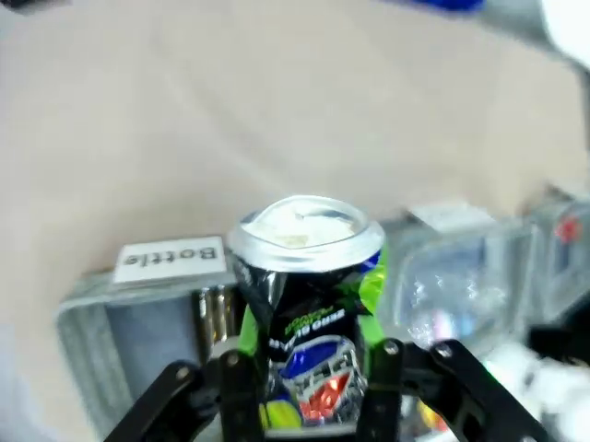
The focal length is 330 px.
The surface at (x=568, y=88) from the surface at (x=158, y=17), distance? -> Around 889 millimeters
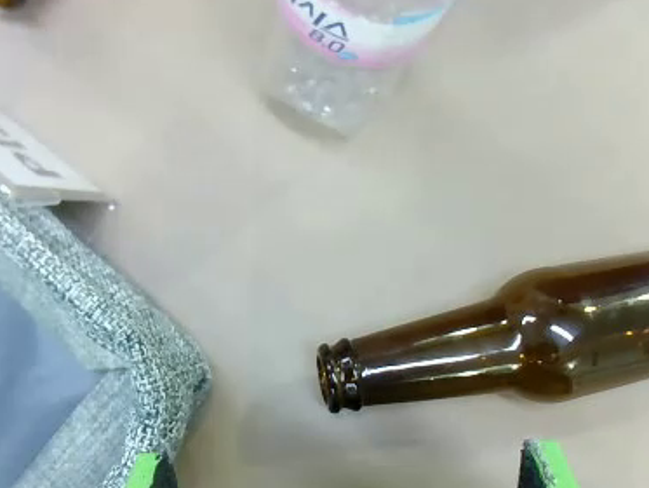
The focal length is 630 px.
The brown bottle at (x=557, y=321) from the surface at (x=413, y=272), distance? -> Around 68 millimeters
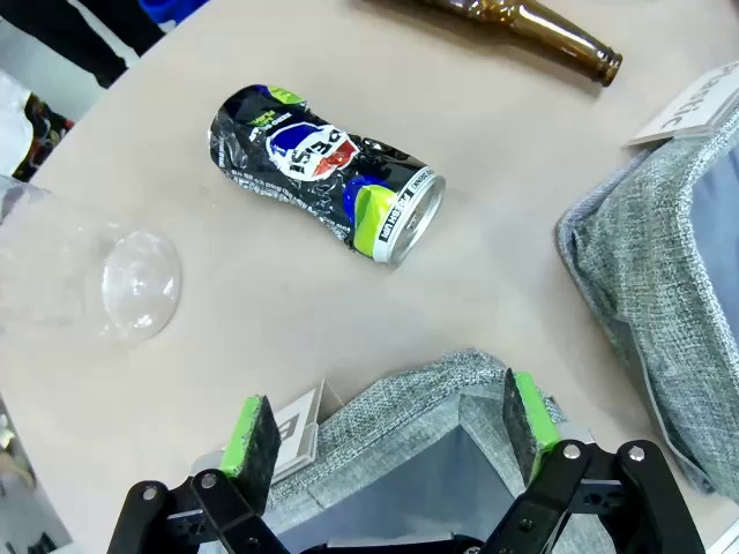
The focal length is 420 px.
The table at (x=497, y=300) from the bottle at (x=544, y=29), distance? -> Around 171 millimeters
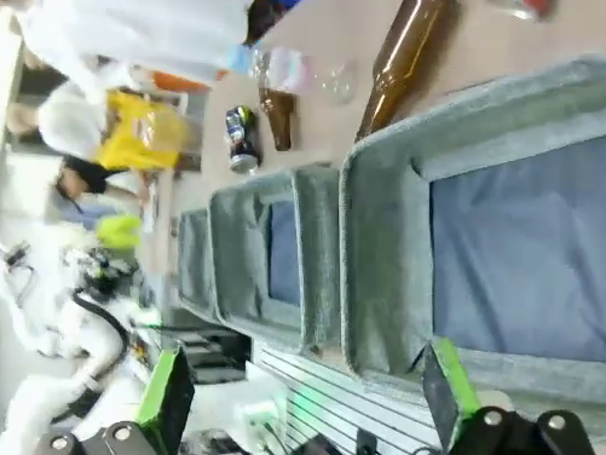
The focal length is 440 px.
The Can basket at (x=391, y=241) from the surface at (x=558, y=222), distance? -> Around 182 millimeters
